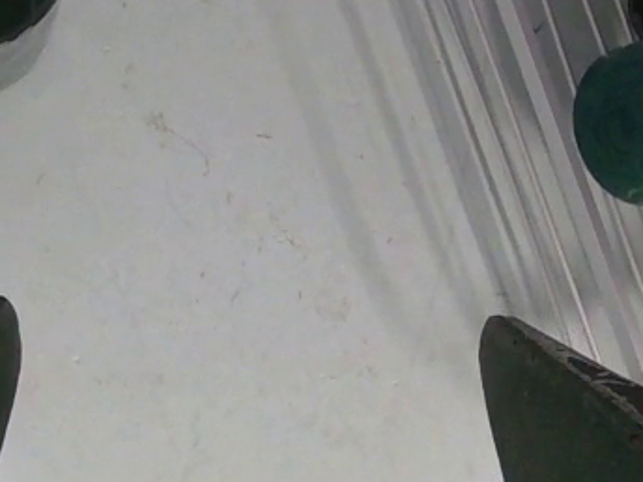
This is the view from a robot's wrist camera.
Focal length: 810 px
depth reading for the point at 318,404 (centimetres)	42
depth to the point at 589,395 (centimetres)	11
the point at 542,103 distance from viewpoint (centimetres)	47
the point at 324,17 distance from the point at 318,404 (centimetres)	21
